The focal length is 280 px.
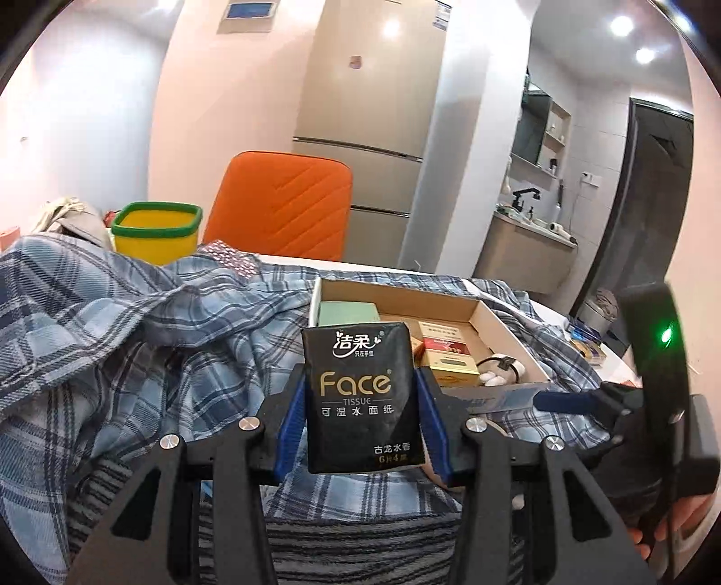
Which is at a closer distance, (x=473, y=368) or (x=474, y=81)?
(x=473, y=368)

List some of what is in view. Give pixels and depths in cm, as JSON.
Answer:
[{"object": "orange chair", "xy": [281, 204], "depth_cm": 61.7}, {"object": "tall refrigerator", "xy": [379, 112], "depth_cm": 87.1}, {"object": "black tissue pack", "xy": [363, 397], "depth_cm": 10.5}]

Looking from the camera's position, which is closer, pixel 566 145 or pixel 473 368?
pixel 473 368

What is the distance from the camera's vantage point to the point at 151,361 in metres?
0.181

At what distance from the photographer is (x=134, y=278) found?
166mm

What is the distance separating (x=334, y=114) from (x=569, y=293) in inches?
76.12

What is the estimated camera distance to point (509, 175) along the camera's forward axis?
1570 mm

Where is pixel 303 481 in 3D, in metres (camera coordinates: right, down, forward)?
(-0.038, 0.124, 0.158)

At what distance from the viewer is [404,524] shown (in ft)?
0.375

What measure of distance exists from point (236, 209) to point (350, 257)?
2.015 ft

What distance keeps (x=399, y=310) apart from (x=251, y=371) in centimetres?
22.2

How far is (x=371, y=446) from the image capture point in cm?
9.8

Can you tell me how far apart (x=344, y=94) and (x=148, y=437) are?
1097 mm

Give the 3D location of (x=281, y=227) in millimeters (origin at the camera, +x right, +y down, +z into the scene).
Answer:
(-186, -177, 633)

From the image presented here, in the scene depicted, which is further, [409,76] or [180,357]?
[409,76]

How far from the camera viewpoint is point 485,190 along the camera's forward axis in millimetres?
1180

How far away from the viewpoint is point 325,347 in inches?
4.48

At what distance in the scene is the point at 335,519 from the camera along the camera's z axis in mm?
139
